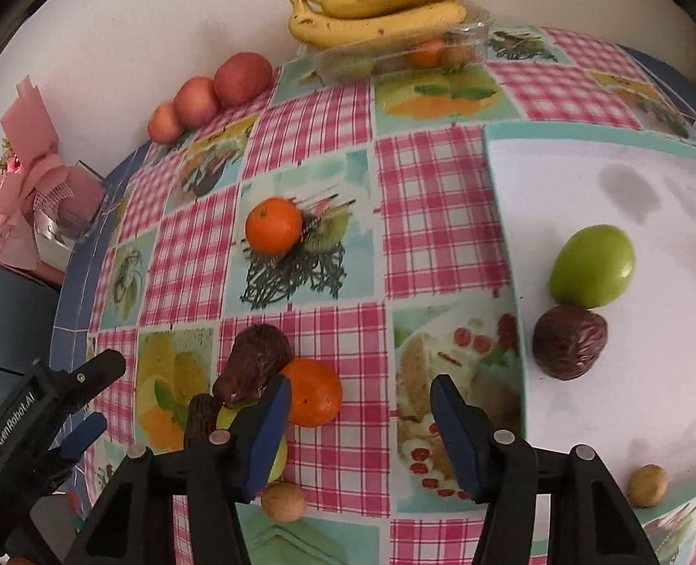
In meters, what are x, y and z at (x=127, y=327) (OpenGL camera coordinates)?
(-0.239, -0.043, -0.249)

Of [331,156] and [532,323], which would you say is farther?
[331,156]

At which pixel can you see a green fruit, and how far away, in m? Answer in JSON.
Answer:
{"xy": [591, 266], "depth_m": 0.098}

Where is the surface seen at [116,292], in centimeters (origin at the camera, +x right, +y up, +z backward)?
(-28.8, -0.5, -28.2)

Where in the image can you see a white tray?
[647, 383]

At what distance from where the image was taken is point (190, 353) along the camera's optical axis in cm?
20.2

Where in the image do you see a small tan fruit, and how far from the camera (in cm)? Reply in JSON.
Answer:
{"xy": [283, 501], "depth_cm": 12.1}

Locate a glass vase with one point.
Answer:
[49, 197]

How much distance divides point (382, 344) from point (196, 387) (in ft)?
0.475

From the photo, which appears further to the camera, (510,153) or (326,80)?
(326,80)

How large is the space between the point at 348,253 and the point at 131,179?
1.488 feet

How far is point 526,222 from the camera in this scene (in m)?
0.144

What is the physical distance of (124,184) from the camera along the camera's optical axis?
0.405 meters

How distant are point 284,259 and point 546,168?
18.9 cm

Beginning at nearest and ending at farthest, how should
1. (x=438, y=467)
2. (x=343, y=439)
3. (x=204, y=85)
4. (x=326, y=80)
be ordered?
(x=438, y=467) < (x=343, y=439) < (x=326, y=80) < (x=204, y=85)

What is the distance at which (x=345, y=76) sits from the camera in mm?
240

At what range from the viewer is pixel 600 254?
3.76 inches

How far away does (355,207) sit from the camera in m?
0.193

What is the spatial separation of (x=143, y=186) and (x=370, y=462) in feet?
1.465

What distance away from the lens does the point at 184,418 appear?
0.184m

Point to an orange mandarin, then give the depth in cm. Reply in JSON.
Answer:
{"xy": [311, 392], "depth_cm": 13.2}

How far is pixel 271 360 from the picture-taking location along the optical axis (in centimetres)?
14.6

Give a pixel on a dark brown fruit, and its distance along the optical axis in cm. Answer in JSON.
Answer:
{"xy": [252, 364], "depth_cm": 14.0}
